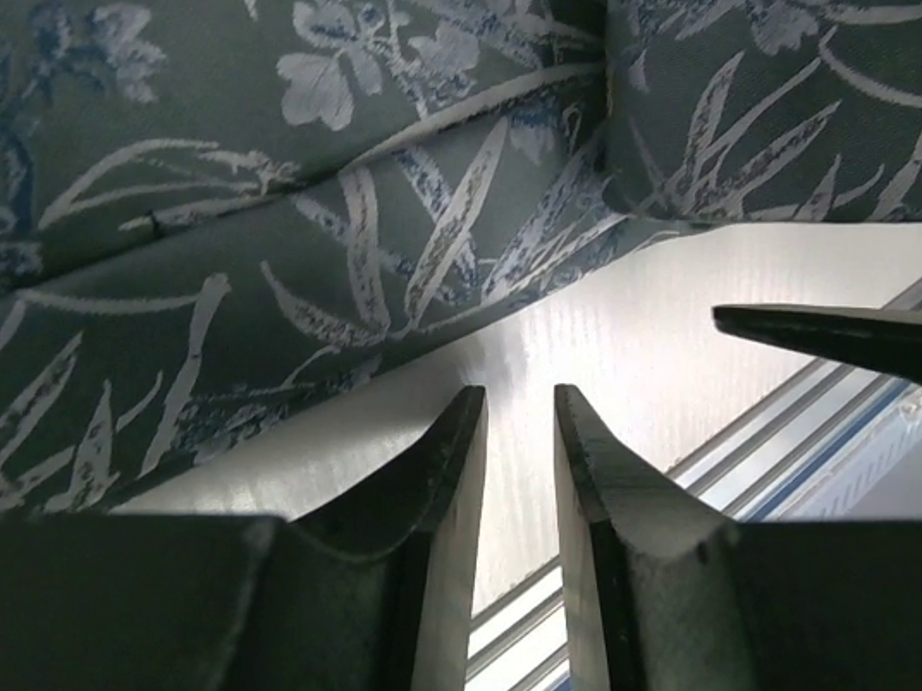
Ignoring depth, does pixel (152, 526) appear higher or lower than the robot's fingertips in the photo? lower
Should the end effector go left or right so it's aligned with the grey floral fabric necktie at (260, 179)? left
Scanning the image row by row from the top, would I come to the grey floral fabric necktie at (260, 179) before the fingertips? yes
